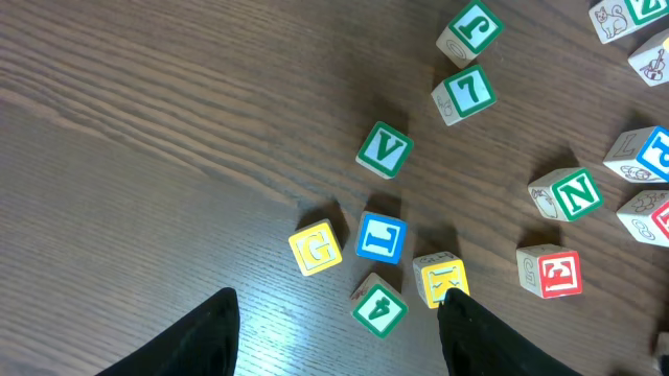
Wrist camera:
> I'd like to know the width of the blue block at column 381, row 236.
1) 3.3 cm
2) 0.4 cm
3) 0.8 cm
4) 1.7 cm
1
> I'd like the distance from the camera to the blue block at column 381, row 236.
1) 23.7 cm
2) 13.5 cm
1
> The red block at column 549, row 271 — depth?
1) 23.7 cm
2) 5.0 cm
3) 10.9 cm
1
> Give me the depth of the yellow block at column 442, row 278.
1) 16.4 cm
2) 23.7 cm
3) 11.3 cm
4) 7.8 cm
2
